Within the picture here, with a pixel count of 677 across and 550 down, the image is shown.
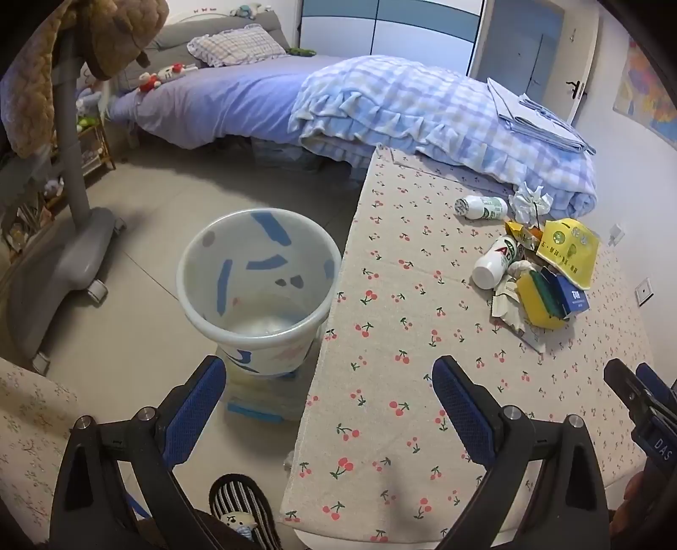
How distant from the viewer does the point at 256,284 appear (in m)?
0.430

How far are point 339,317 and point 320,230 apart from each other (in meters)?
0.124

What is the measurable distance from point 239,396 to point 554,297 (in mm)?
451

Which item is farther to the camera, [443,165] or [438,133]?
[443,165]

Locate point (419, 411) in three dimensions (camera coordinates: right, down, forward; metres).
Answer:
(0.075, 0.105, 0.192)

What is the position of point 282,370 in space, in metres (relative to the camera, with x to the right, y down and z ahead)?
(-0.069, 0.120, 0.355)

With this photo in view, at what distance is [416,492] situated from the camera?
14.8 centimetres

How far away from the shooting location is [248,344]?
0.738ft

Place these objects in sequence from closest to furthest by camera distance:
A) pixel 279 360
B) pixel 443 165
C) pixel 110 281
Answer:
1. pixel 279 360
2. pixel 443 165
3. pixel 110 281

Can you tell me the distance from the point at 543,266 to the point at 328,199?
73.5 centimetres

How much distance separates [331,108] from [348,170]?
0.560 m

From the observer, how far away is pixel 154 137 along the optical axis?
115.2cm

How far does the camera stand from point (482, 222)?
36.3 cm

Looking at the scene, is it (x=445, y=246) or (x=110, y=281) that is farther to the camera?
(x=110, y=281)

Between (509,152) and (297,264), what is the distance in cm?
44.3

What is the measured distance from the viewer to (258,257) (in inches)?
15.26

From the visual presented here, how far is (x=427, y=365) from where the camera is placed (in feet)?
0.716

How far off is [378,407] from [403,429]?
2.9 centimetres

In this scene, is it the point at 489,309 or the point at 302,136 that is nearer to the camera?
the point at 489,309

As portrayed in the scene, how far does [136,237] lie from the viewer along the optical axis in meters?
0.692

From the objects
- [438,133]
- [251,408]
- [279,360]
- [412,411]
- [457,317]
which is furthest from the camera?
[438,133]

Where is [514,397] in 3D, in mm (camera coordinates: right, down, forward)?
(188, 113, 200)

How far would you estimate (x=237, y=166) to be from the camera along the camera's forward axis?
958mm
